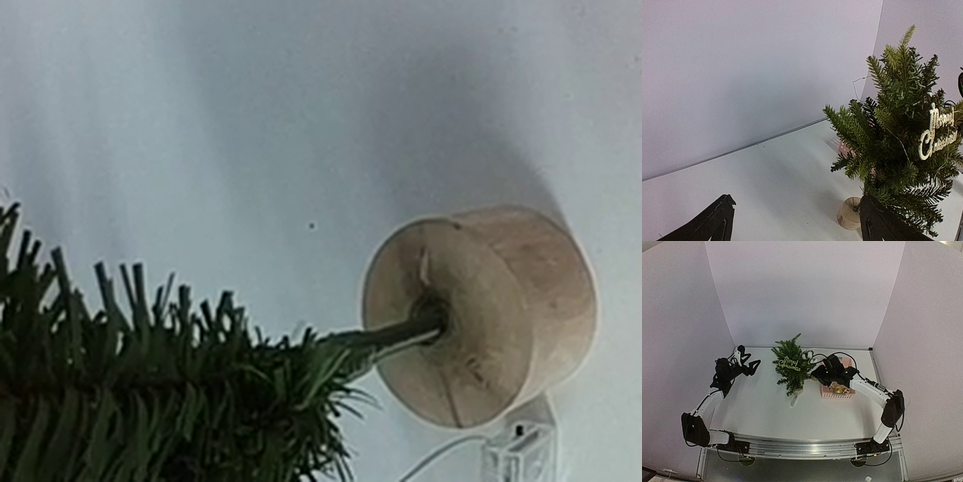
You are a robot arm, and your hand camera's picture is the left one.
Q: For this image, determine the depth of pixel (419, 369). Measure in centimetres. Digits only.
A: 28.5
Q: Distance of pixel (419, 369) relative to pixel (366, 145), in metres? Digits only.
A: 0.111
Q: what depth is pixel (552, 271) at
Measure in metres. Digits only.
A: 0.268
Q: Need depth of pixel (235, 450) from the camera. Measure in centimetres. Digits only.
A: 15.7
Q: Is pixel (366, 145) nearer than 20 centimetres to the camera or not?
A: no
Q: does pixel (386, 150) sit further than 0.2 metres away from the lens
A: yes
